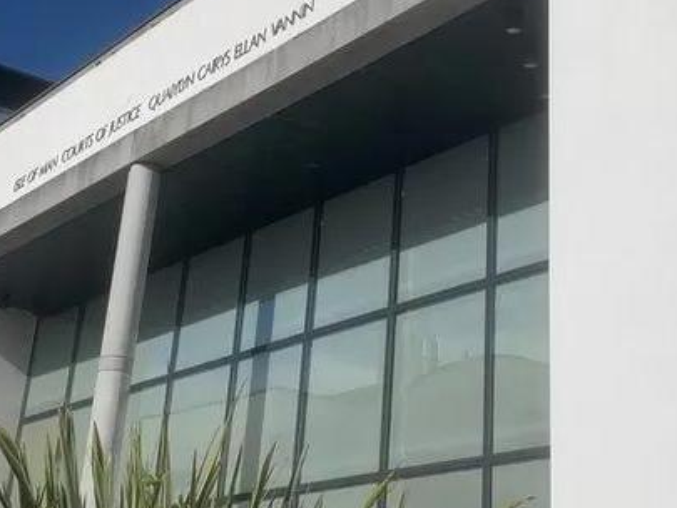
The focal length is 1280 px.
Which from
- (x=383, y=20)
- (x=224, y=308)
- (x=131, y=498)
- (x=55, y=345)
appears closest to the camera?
(x=131, y=498)

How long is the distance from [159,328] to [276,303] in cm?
248

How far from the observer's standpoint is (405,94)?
38.1 ft

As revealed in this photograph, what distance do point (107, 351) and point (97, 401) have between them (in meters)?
0.52

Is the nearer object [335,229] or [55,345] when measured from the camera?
[335,229]

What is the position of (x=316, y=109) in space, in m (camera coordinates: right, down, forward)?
(-0.21, -1.37, 12.12)

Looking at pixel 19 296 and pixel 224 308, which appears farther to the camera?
pixel 19 296

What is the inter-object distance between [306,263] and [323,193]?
79cm

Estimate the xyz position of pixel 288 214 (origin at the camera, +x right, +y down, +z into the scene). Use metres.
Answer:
(-0.56, -0.45, 14.55)

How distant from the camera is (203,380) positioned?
15.0 m

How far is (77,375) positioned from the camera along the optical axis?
17.7 metres

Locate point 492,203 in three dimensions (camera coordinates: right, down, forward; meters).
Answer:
(1.42, -0.47, 11.74)

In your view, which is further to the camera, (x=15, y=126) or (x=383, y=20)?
(x=15, y=126)

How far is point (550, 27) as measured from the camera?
8.83 m

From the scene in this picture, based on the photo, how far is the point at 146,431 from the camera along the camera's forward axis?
615 inches

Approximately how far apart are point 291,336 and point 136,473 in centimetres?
646

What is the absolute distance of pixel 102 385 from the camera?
12771mm

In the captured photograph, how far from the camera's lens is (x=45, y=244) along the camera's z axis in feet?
53.4

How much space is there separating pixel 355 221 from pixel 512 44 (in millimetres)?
3473

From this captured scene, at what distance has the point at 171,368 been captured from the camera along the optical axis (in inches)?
616

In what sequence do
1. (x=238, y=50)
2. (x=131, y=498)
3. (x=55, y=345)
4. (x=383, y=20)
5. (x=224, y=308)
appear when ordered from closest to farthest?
(x=131, y=498) → (x=383, y=20) → (x=238, y=50) → (x=224, y=308) → (x=55, y=345)

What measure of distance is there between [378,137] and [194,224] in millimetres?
3351

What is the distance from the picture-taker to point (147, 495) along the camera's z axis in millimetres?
7336
